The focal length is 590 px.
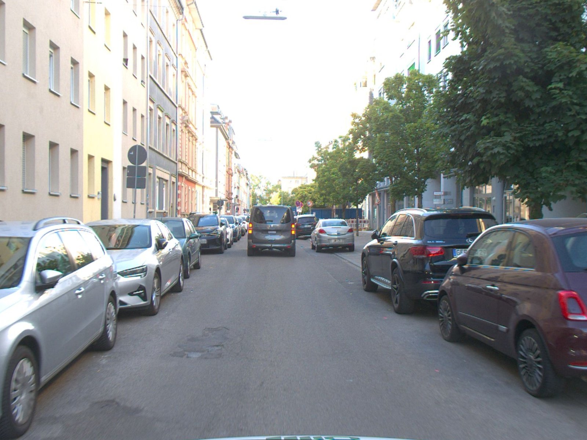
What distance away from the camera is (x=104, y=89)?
861 inches

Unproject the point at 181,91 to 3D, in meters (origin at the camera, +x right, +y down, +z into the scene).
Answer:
(-7.91, -8.65, 41.74)

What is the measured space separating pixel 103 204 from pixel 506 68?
1619 cm

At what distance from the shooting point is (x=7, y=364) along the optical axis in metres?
3.84

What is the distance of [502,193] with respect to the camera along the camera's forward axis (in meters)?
24.6

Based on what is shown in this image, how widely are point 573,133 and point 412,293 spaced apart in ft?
16.8

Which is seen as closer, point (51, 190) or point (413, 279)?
point (413, 279)

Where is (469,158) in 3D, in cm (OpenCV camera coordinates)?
(412, -137, 1394)

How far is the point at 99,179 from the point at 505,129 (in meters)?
14.6

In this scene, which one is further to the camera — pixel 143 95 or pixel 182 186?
pixel 182 186

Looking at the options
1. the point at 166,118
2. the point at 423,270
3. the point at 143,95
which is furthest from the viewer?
the point at 166,118

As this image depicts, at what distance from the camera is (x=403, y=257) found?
9.46 meters

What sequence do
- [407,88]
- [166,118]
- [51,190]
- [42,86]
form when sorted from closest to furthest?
1. [42,86]
2. [51,190]
3. [407,88]
4. [166,118]

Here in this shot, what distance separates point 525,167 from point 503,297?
25.8 feet

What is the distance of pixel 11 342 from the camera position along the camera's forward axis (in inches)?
158

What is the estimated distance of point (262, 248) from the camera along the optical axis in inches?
854

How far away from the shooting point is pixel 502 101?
12.3 metres

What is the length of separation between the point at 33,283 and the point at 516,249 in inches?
178

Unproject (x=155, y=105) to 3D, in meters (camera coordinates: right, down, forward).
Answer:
(-7.67, -6.09, 32.73)

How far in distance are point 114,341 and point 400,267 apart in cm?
477

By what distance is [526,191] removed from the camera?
500 inches

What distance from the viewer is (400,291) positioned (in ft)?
31.8
